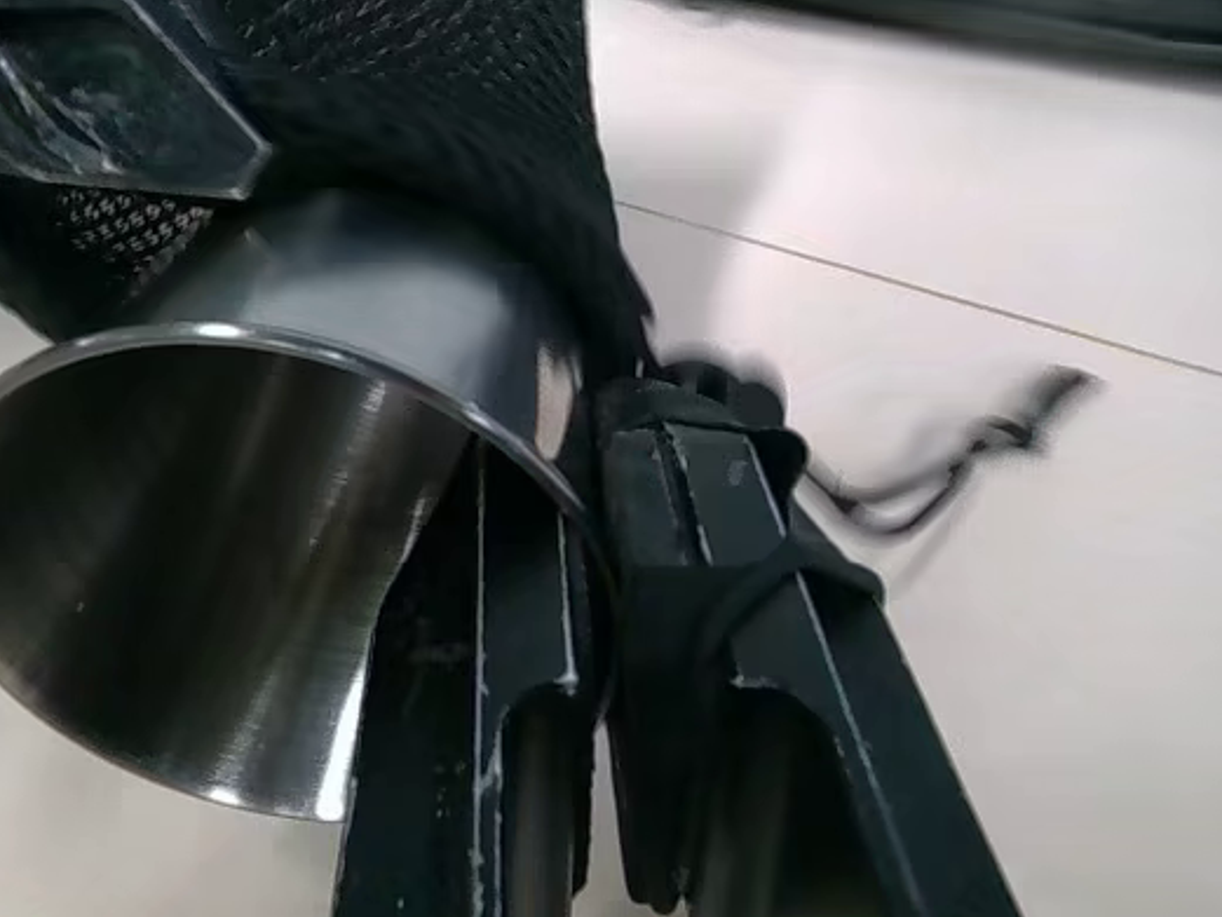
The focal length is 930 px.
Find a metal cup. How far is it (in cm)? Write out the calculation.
Location: (118, 552)
Edges: (59, 728), (465, 231)
Size in pixels = sqrt((465 - 59)^2 + (728 - 231)^2) = 642 px
Physical size ≈ 6.0 cm
Depth = focal length * physical size / size in pixels = 930 * 6.0 / 642 = 8.7 cm
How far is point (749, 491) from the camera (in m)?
0.070
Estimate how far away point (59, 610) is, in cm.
8.4
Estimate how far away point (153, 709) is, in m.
0.094
